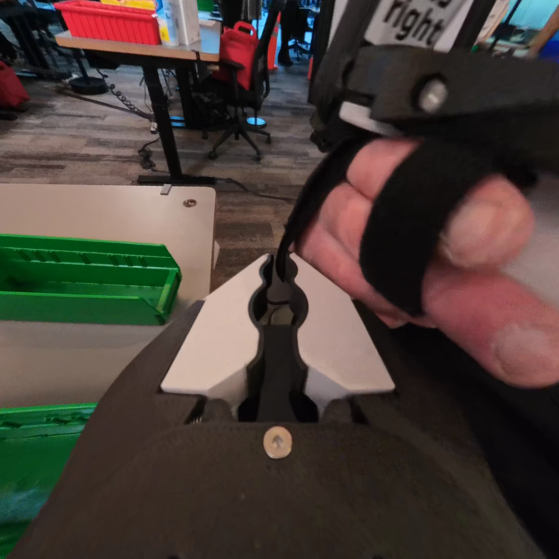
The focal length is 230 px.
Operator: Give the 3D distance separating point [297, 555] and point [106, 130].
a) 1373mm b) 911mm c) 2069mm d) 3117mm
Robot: d)
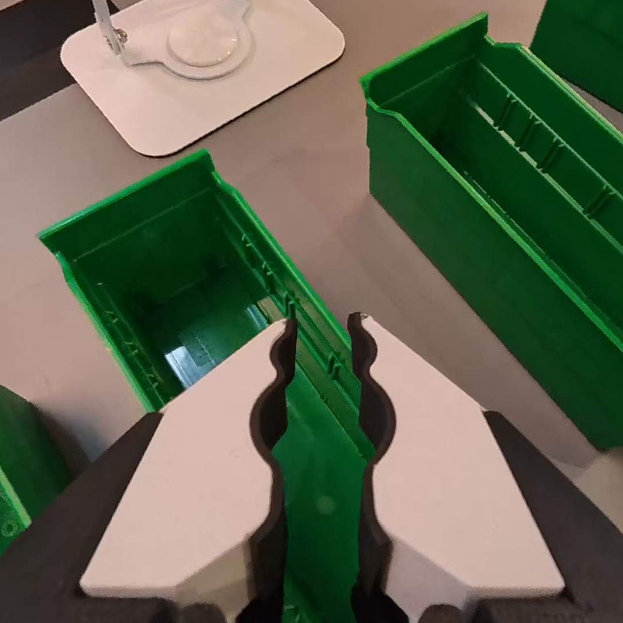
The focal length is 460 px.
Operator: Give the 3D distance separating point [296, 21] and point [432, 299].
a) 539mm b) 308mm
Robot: b)
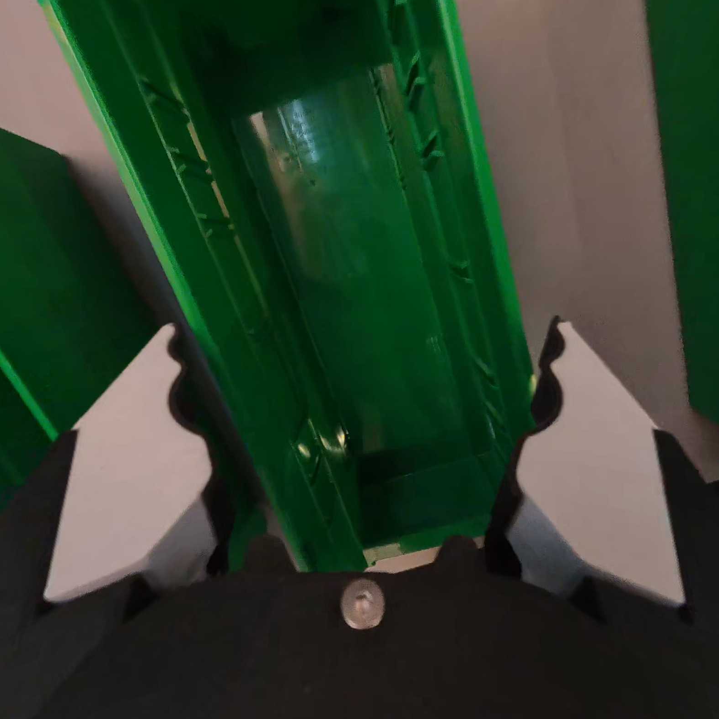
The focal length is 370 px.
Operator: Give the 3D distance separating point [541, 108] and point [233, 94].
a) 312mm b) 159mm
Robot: b)
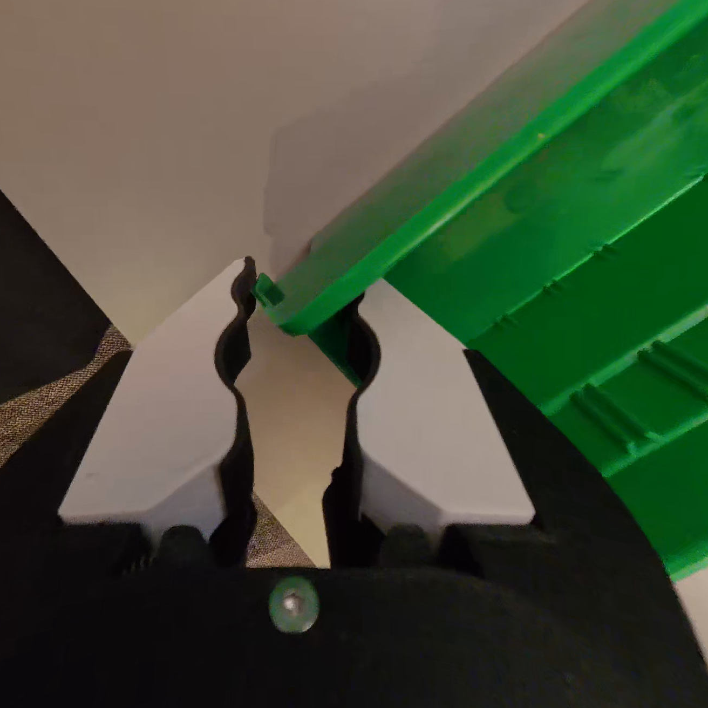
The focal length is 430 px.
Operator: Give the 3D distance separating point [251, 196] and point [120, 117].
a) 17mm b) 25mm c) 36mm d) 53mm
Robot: d)
